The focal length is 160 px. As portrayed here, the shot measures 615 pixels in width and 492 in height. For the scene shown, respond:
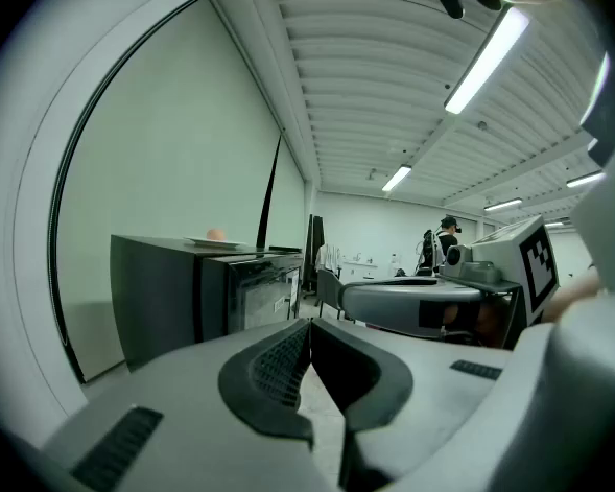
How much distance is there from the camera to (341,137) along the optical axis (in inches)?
85.93

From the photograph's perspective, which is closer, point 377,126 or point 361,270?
point 377,126

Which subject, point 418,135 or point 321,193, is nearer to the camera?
point 418,135

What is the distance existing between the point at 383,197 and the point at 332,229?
163.1 centimetres

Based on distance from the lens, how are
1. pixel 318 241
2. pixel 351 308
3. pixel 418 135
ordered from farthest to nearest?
1. pixel 318 241
2. pixel 418 135
3. pixel 351 308

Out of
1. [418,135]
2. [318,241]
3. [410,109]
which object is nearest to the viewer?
[410,109]

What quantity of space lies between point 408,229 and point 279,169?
3669 millimetres

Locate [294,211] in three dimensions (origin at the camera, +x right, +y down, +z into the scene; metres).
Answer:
(-0.233, -0.637, 2.861)

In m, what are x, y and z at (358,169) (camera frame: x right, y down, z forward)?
(1.107, -1.654, 3.121)

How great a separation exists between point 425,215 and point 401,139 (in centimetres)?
273.5

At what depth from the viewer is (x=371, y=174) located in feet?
9.221

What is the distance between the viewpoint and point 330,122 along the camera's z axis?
1.889m

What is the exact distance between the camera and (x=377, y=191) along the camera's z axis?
3.853 metres

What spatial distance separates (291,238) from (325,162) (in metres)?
1.751

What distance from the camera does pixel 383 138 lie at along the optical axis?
2.013 m

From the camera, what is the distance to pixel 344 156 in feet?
8.900

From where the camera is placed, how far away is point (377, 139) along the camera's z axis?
81.42 inches

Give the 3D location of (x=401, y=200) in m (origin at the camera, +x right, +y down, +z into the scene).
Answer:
(2.514, -1.226, 3.757)

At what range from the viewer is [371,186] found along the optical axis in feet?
12.622

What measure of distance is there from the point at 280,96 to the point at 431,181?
340.3 cm

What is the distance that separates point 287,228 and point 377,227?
255.5cm

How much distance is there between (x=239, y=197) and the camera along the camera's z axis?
1.229 m

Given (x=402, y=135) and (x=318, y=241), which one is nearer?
(x=402, y=135)
